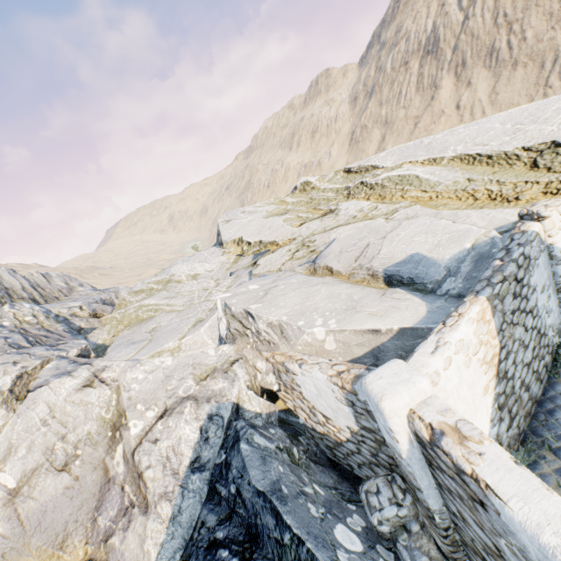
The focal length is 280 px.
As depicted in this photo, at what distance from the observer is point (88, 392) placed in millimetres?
6281

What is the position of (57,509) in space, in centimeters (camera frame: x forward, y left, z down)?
(538, 427, 439)

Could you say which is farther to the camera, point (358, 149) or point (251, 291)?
point (358, 149)

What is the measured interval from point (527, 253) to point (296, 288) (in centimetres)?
490

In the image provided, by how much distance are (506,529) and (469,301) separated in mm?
3298

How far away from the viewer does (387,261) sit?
736 centimetres

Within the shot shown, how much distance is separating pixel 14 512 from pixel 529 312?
10815mm

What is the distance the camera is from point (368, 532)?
438 centimetres

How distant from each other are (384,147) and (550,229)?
47299 millimetres

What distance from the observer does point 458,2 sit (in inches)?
1747

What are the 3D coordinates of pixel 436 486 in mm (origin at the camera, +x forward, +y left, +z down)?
(3746, -2078, 2745)

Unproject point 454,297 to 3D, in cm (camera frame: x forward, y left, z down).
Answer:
(618, -383, 38)

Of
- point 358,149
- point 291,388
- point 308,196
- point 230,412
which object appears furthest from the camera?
point 358,149

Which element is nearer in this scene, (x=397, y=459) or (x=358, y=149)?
(x=397, y=459)

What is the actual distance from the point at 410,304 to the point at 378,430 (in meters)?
2.80

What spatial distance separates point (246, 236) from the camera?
14289mm

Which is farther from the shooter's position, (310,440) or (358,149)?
(358,149)

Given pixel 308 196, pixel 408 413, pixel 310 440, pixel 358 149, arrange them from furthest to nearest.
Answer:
pixel 358 149
pixel 308 196
pixel 310 440
pixel 408 413

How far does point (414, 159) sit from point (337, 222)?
14.5 feet

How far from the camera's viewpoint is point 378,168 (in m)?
13.2

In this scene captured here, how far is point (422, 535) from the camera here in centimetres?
395

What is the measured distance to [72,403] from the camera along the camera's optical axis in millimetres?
6176

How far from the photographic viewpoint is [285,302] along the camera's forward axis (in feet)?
22.1
